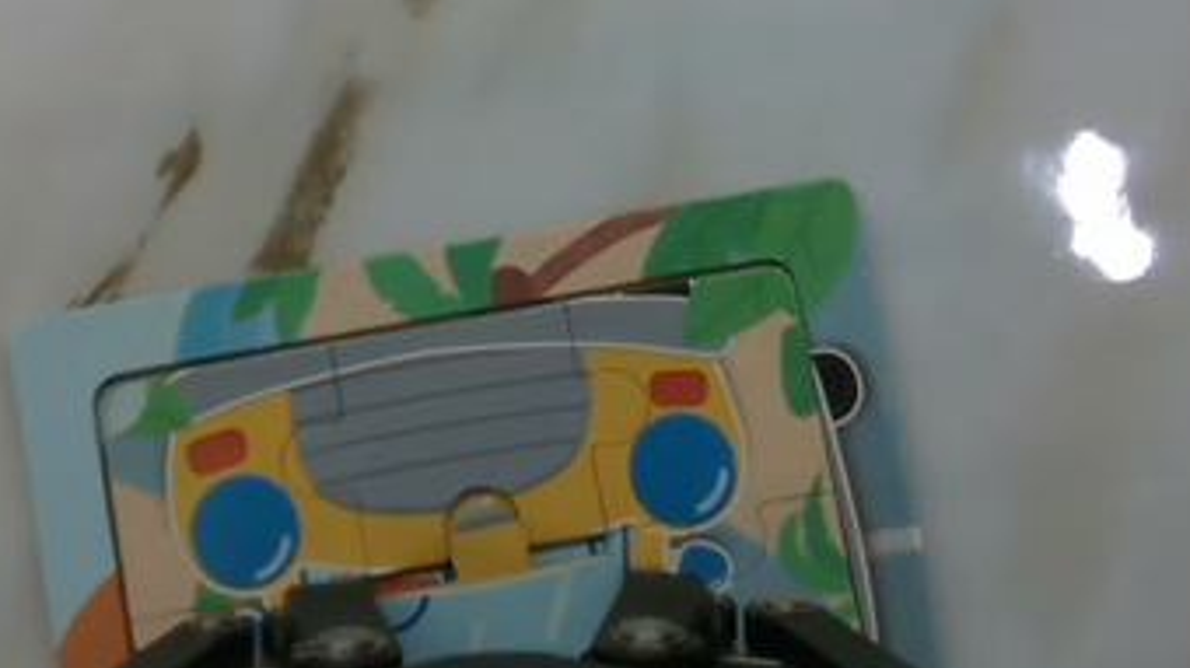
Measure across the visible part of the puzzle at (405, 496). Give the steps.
Physical size ≈ 14.5 cm
Endpoints: (43, 554), (890, 420)
Apparent size = √((890 - 43)² + (554 - 420)²) = 858 px
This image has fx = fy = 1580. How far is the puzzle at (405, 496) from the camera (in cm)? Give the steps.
Depth = focal length · physical size / apparent size = 1580 · 14.5 / 858 = 26.7 cm
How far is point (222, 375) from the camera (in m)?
0.268
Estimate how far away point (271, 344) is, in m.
0.269
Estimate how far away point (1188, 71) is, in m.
0.280
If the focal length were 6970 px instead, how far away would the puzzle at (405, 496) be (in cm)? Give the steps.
Depth = focal length · physical size / apparent size = 6970 · 14.5 / 858 = 117.8 cm
